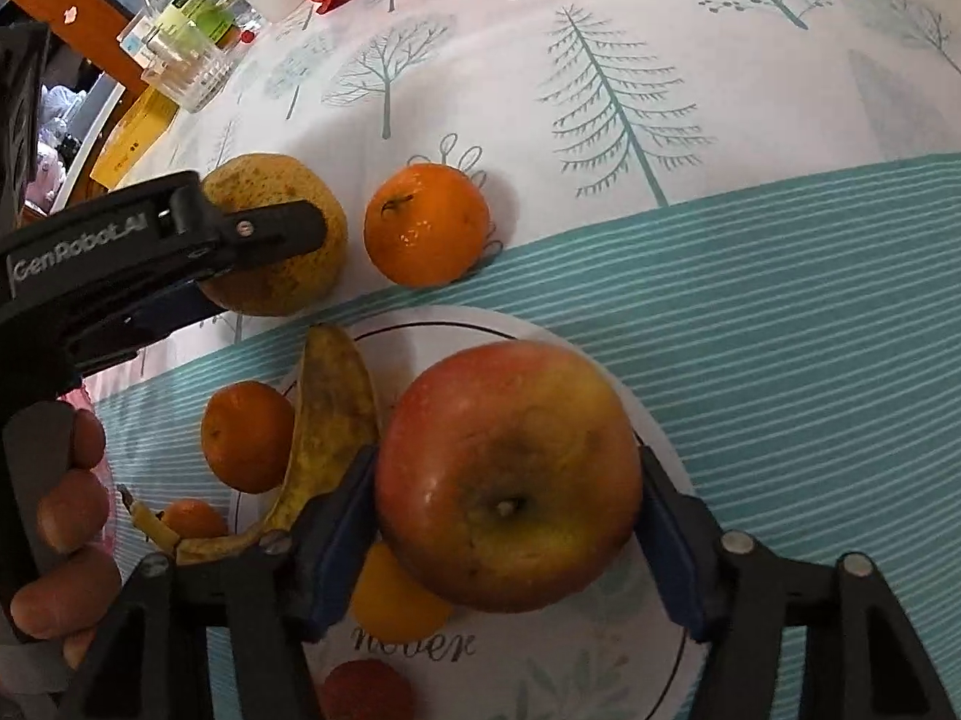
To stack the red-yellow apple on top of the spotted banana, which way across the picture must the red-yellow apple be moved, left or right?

Left.

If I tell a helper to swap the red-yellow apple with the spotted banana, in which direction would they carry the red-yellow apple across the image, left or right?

Left.

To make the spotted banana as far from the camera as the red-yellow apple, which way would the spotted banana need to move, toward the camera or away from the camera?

Toward the camera.

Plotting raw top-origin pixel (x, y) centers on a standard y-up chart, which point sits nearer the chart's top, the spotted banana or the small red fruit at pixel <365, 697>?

The small red fruit.

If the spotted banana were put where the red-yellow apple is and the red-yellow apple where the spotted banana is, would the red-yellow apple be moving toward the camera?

No.

